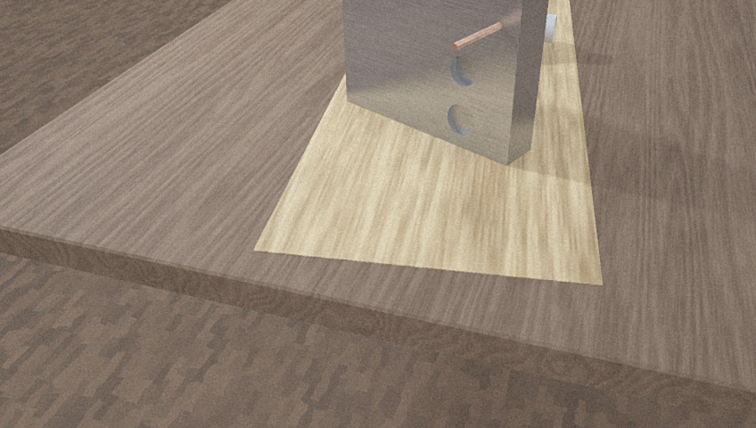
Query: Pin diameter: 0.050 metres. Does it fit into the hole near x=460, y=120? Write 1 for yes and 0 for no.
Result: 0
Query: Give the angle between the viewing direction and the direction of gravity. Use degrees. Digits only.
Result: 55
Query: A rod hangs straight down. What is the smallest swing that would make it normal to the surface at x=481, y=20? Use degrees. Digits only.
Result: 90
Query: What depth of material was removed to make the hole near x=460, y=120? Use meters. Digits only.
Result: 0.005
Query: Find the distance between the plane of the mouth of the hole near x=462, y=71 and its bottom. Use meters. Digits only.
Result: 0.008
